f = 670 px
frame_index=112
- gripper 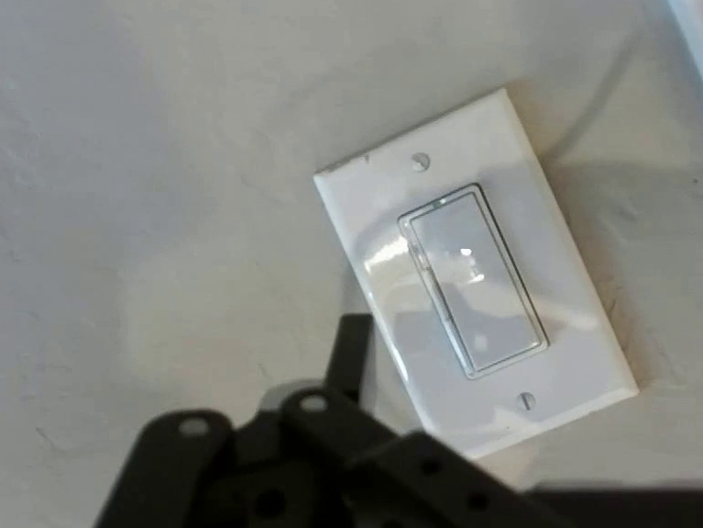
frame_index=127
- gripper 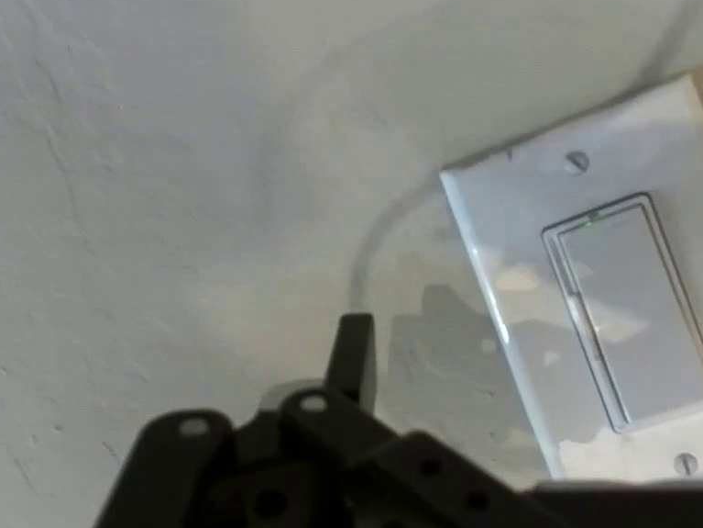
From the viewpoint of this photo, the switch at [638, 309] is 197 mm away.
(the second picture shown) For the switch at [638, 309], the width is 32 mm.
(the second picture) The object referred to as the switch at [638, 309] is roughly 64 mm long.
